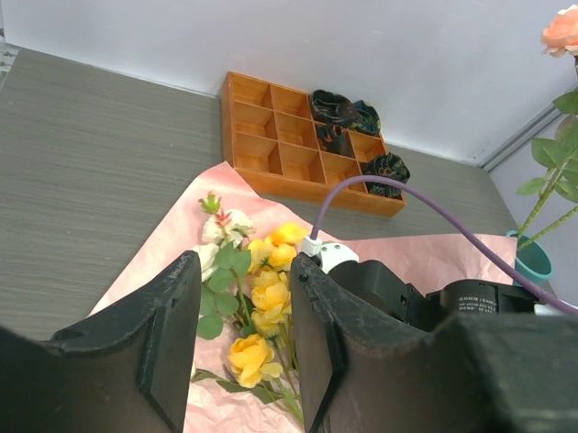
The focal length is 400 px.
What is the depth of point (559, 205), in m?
0.88
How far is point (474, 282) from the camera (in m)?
0.33
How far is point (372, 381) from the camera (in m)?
0.05
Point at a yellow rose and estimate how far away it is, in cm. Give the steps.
Pixel: (251, 354)
Edges: (240, 338), (262, 379)
Apparent size = √((262 − 240)² + (379 − 338)²) = 47 px
Actual size ≈ 5.4 cm
Depth = focal length × actual size / apparent size = 400 × 5.4 / 47 = 46.0 cm
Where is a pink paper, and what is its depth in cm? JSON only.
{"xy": [432, 260], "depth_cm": 47.6}
